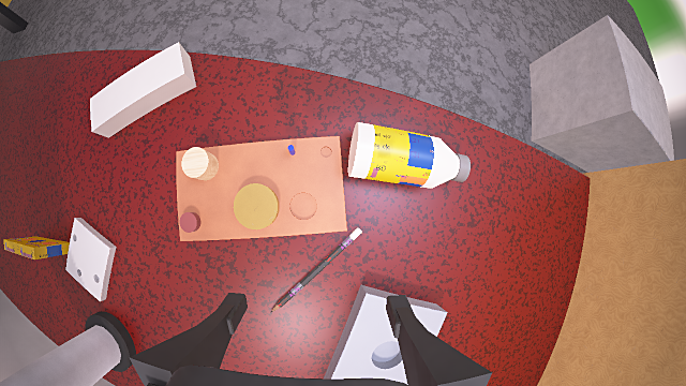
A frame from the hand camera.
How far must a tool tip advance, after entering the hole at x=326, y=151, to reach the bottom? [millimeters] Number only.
3

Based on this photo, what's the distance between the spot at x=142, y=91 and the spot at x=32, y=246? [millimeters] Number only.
257

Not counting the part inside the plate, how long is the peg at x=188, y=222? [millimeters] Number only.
11

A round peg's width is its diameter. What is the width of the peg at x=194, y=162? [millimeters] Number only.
30

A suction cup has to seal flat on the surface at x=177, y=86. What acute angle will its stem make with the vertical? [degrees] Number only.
90

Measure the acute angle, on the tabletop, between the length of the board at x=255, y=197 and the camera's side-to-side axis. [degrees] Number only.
5

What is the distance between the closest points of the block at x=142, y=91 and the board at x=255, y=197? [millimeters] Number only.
71

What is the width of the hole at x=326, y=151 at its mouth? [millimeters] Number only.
12

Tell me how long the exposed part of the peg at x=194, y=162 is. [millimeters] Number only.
30

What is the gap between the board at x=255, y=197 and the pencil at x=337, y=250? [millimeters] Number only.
6

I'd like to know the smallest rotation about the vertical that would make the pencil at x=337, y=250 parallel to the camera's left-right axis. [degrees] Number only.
43

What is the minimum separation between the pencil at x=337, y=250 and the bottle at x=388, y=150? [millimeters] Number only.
53

